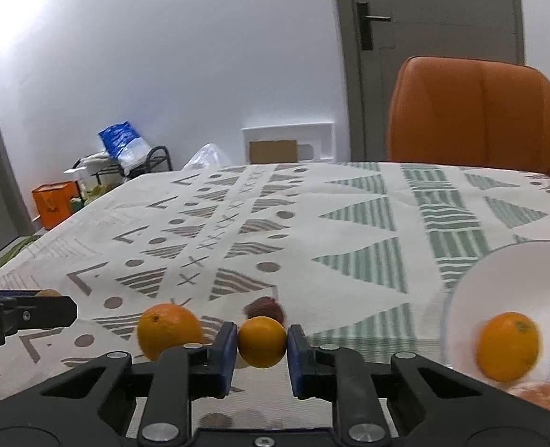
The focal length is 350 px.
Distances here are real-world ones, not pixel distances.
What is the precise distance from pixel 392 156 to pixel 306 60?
1112mm

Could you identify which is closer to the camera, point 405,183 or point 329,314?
point 329,314

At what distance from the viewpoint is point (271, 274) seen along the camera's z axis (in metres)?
0.276

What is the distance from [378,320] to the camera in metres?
0.216

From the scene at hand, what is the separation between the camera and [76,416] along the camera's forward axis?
5.2cm

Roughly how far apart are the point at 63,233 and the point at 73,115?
1.997 metres

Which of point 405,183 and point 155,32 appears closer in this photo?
point 405,183

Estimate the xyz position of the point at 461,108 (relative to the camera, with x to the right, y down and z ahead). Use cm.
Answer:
(38.5, -24.3, 62.9)

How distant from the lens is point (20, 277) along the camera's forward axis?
0.322m

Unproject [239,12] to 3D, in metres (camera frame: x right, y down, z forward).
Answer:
(-0.162, -1.024, 1.477)

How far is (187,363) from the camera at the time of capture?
8.1 centimetres

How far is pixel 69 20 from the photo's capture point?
5.410 ft

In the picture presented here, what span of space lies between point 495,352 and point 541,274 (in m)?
0.090

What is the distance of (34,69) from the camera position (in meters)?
1.862

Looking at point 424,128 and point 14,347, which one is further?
point 424,128

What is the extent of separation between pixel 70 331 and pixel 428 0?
1701mm

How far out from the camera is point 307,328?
0.715 feet

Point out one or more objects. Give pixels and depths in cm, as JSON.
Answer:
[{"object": "cloth", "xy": [348, 228], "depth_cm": 32.5}, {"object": "bowl", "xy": [537, 260], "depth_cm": 19.4}, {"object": "mandarin", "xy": [262, 342], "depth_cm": 12.3}]
